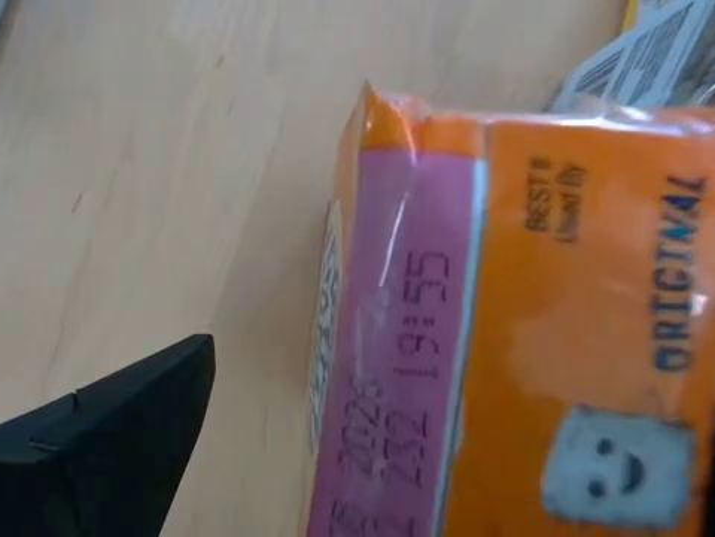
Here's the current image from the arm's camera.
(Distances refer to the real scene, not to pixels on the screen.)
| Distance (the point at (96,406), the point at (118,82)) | 0.129 m |
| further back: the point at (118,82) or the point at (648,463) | the point at (118,82) |
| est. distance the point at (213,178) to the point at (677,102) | 0.129 m |
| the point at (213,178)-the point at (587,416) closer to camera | the point at (587,416) |
